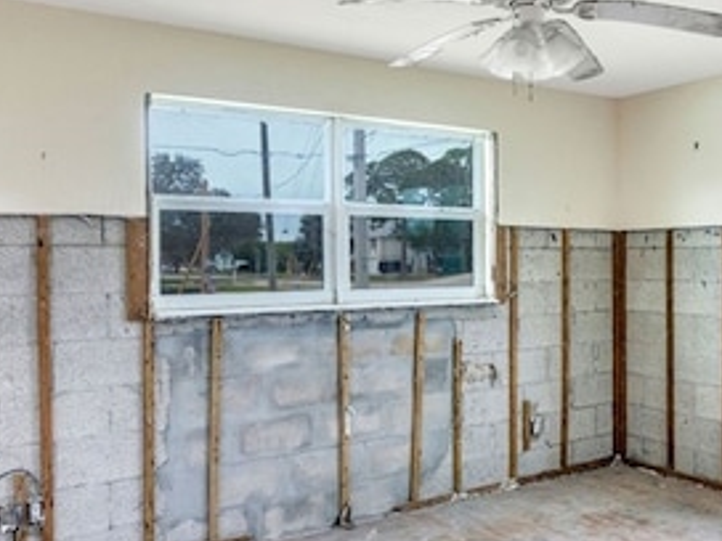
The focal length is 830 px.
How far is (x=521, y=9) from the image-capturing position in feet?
9.78

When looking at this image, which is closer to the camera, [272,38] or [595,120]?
[272,38]

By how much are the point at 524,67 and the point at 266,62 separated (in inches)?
71.1

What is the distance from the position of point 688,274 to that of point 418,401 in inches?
79.0

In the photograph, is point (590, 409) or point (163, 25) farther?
point (590, 409)

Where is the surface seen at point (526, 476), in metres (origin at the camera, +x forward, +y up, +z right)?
(5.40, -1.39, 1.13)

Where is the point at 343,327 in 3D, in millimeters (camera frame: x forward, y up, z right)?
(4683, -328, -77)

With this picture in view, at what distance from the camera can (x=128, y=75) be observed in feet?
13.6

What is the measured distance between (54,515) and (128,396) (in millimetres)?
620

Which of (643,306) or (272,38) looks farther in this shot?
(643,306)

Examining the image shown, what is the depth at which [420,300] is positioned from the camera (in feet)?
16.6

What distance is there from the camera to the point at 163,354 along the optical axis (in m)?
4.21

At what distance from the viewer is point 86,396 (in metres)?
4.04

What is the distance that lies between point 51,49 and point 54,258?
94 centimetres

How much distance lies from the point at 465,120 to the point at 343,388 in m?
1.83

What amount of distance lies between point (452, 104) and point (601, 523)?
8.72 ft

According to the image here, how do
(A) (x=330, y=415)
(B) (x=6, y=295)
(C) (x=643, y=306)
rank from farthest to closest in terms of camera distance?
(C) (x=643, y=306), (A) (x=330, y=415), (B) (x=6, y=295)

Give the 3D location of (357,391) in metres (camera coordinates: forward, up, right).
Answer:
(4.75, -0.70, 0.00)

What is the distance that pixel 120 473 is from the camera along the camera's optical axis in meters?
4.11

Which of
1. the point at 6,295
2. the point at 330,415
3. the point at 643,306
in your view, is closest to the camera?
the point at 6,295

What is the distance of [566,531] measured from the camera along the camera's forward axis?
440 centimetres

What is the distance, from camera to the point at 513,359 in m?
5.34

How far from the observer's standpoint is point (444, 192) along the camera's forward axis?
5.24 metres
